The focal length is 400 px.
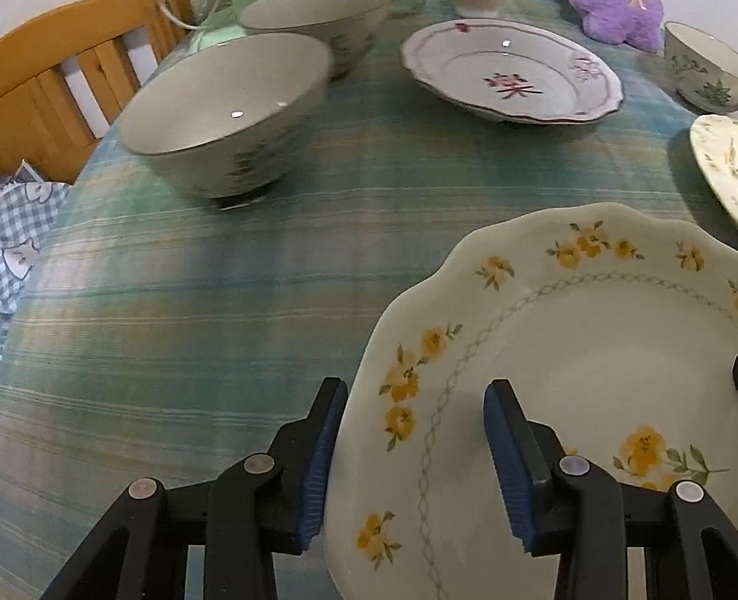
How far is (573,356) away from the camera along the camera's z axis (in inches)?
5.28

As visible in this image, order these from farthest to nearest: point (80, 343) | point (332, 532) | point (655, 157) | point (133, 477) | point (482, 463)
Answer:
point (655, 157) → point (80, 343) → point (133, 477) → point (482, 463) → point (332, 532)

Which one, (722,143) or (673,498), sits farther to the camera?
(722,143)

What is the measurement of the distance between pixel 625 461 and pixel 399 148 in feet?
0.721

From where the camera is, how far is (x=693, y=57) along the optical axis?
22.0 cm

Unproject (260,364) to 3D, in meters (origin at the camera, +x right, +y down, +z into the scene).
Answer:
(-0.051, 0.030, 0.181)

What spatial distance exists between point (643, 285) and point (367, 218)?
0.146 metres

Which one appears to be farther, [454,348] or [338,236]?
[338,236]

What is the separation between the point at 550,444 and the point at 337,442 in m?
0.052

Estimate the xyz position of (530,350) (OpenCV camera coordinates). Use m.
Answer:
(0.057, 0.018, 0.134)

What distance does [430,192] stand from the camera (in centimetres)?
22.6

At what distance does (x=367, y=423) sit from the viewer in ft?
0.332

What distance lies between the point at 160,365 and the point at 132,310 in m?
0.043

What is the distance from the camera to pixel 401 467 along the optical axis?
0.103 m

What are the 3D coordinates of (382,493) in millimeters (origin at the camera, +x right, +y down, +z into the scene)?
(3, 50, 96)

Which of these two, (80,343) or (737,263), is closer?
(737,263)

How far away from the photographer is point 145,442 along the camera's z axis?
164 mm

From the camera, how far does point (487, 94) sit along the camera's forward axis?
0.877 ft

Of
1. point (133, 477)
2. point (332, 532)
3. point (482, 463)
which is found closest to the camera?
point (332, 532)

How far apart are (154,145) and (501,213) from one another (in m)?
0.204

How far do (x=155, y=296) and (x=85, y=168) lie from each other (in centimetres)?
19.6

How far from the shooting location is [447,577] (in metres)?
0.092

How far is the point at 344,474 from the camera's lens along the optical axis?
93 millimetres
